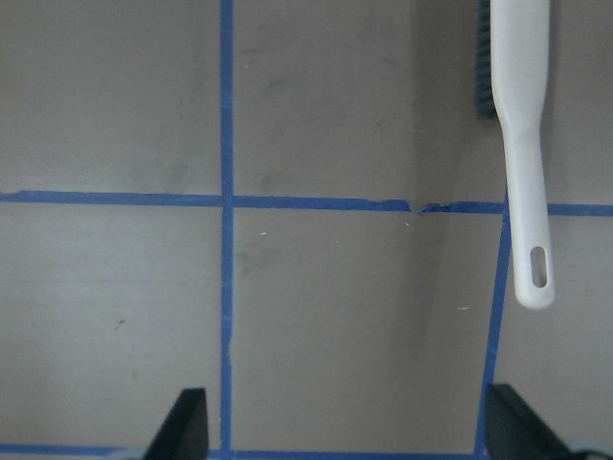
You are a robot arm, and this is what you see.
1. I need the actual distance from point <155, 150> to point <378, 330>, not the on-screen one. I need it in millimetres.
About 247 millimetres.
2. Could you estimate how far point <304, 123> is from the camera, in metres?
About 0.37 metres.
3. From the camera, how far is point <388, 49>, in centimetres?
About 36 centimetres.
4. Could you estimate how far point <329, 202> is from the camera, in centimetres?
About 38 centimetres.
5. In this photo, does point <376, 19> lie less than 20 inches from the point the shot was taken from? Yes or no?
Yes.
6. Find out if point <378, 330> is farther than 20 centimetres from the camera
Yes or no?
Yes.
